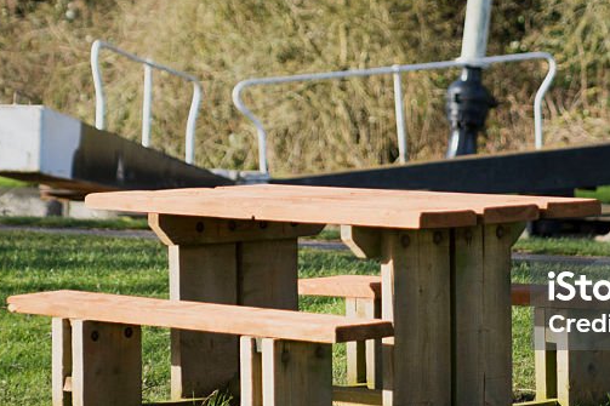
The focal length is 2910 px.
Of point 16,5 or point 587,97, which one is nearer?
point 587,97

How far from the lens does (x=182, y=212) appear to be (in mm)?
9800

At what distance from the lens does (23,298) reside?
34.9ft

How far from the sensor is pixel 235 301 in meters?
11.3

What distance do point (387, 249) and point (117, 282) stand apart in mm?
6407

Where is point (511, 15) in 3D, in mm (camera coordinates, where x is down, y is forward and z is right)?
(-2177, 33663, 2387)

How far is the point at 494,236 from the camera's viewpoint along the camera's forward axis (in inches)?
393

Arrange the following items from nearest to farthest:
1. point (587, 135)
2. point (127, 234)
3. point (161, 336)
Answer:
point (161, 336) < point (127, 234) < point (587, 135)

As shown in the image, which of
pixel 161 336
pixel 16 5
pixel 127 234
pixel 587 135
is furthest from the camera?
pixel 16 5

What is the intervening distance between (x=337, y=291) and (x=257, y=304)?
1.71 feet

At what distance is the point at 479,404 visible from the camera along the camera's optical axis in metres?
9.92

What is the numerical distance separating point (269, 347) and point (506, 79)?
23.9 metres

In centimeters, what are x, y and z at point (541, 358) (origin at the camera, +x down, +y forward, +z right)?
(57, 1062, 86)

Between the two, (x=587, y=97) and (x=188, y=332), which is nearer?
(x=188, y=332)

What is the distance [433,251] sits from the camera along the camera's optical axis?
9.68 metres

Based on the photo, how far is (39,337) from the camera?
13406mm

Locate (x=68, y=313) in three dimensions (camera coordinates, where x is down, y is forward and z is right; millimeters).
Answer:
(384, 10189, -823)

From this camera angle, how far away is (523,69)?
108 ft

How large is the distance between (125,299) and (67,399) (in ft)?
1.41

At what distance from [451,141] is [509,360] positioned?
13329 millimetres

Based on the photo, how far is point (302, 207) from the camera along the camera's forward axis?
376 inches

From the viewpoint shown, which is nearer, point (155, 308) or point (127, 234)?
point (155, 308)

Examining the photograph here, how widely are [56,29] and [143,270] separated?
1987 cm
